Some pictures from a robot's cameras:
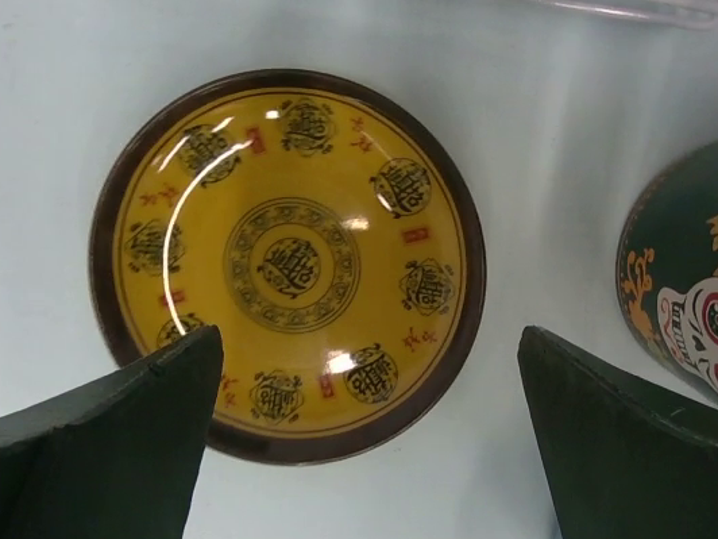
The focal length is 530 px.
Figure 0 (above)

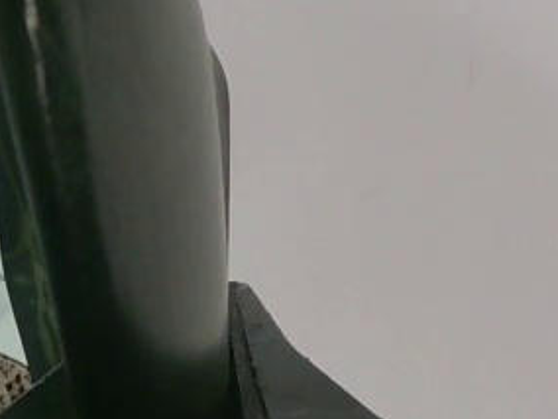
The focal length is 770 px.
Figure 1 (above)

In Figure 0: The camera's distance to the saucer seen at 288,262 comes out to 0.222 m.
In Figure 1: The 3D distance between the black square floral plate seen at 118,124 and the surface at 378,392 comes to 0.415 m.
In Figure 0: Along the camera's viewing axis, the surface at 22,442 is 0.075 m out.
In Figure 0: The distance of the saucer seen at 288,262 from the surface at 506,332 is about 0.095 m.
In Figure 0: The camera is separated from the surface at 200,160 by 0.215 m.
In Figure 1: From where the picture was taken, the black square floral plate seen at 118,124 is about 0.088 m away.
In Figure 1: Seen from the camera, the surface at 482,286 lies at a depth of 0.425 m.
